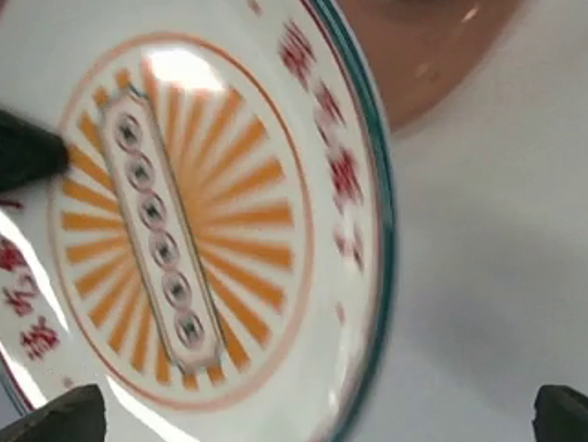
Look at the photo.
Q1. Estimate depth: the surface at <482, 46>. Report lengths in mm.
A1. 481 mm

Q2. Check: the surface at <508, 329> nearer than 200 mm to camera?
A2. No

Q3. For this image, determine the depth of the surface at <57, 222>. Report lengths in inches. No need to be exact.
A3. 11 in

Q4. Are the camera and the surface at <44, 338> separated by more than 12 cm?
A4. Yes

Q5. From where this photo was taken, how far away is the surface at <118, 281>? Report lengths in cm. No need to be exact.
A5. 26 cm

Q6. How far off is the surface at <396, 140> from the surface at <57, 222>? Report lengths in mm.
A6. 297 mm

